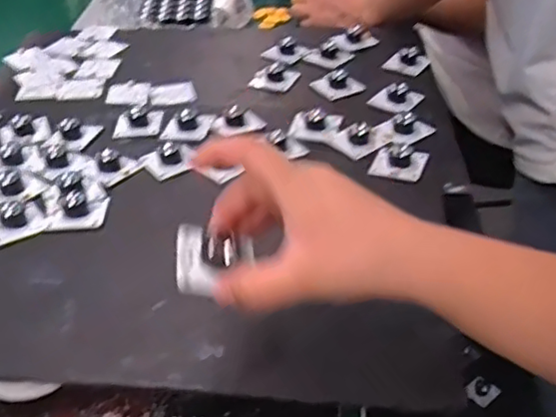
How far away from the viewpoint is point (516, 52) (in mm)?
743

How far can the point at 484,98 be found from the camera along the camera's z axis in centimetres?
102.4

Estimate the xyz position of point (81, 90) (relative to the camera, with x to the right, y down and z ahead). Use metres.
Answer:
(-0.208, -0.122, 0.706)

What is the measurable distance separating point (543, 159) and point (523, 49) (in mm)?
124

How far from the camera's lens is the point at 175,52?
0.791 m

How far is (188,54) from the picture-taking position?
79.2 centimetres

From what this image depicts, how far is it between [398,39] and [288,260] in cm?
58.7

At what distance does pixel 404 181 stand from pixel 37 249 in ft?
0.959

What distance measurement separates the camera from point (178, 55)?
78.8 cm

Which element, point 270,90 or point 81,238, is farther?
point 270,90

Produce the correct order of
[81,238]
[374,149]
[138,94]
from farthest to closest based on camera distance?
[138,94] → [374,149] → [81,238]

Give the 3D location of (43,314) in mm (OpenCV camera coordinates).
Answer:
(-151, 70, 411)

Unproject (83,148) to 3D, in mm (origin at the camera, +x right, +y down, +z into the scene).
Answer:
(-174, -51, 592)

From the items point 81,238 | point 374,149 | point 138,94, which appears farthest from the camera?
point 138,94

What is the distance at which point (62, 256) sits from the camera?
1.505 ft

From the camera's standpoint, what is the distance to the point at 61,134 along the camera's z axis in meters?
0.601

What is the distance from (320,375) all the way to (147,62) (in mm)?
514

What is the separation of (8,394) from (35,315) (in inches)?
2.12

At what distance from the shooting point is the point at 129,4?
0.911 meters

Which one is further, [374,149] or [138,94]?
[138,94]

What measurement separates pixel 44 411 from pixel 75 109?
1.130 ft

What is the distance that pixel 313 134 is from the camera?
59.3 centimetres
